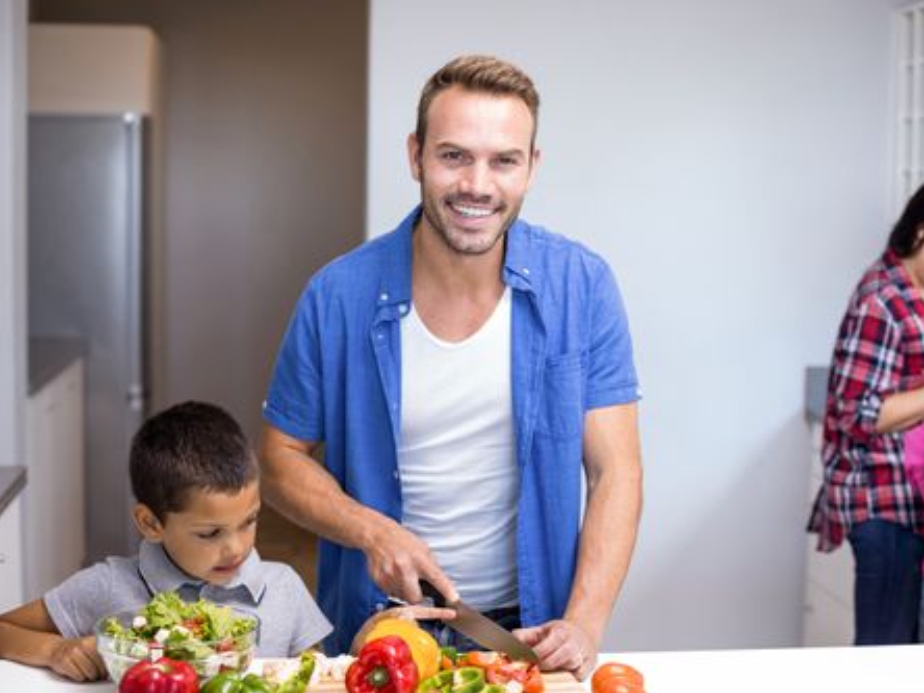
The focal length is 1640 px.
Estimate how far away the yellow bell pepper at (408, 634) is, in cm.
183.9
